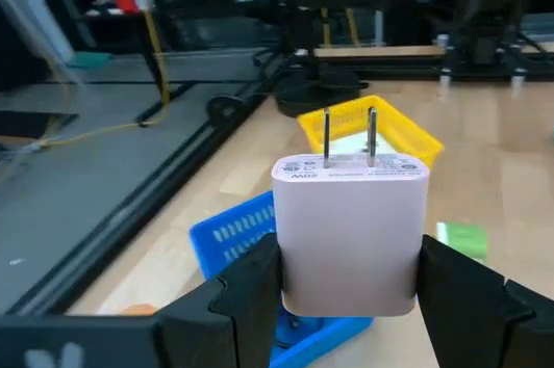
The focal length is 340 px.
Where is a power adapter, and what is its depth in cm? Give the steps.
Location: (348, 196)
Edges: (274, 213), (424, 211)
Span in pixels = √((424 - 274)² + (213 - 211)²) = 150 px
True span ≈ 3.9 cm
Distance = focal length · true span / span in pixels = 340 · 3.9 / 150 = 8.8 cm
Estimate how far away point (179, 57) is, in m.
4.05
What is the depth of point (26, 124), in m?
3.14
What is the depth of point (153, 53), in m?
2.60
